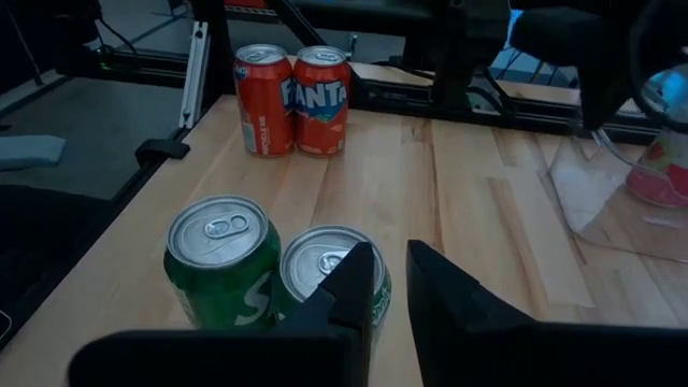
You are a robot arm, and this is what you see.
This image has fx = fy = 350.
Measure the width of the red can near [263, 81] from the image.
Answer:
roughly 2.4in
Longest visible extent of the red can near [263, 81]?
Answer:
I'd say 5.0in.
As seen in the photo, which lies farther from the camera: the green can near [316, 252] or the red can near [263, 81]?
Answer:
My answer is the red can.
